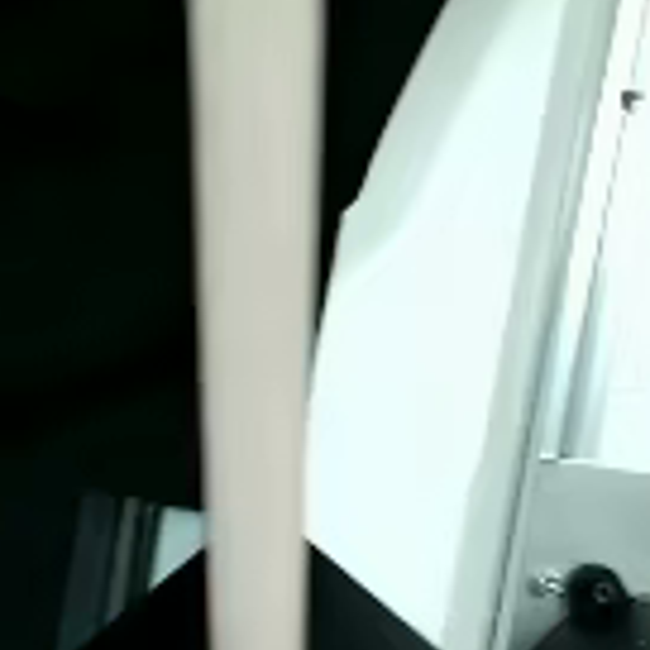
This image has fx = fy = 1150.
Find the depth of the spot at pixel (107, 509).
A) 7.8 cm B) 3.6 cm C) 17.0 cm D) 37.0 cm
-> D
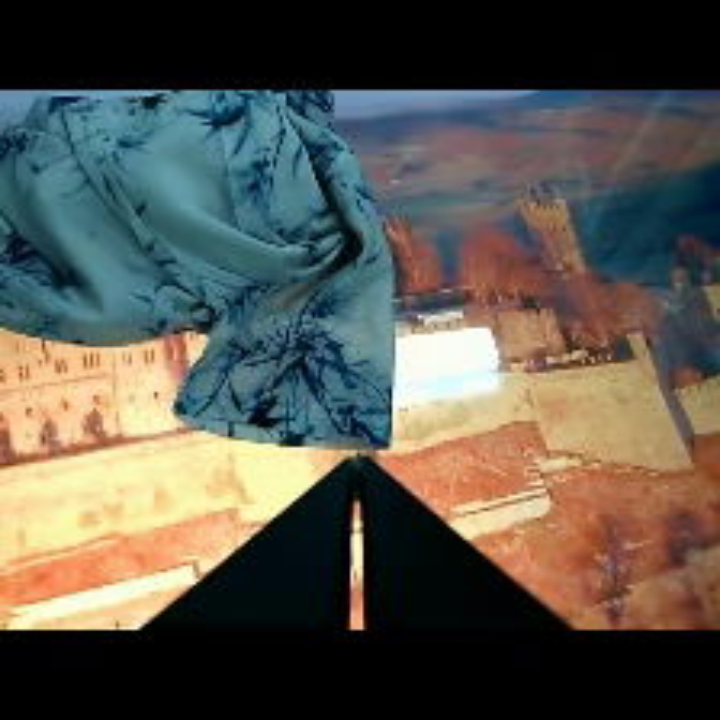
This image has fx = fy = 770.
Find the depth of the spot at pixel (98, 467).
A) 75.4 cm B) 50.7 cm
-> B
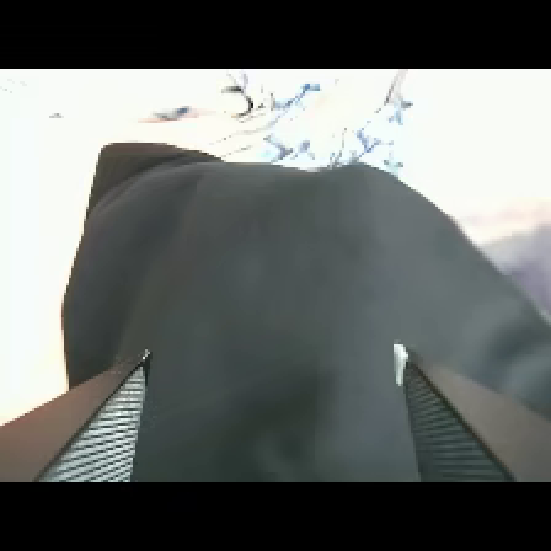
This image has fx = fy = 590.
Find the depth of the spot at pixel (446, 89).
A) 34.0 cm B) 19.4 cm
-> A
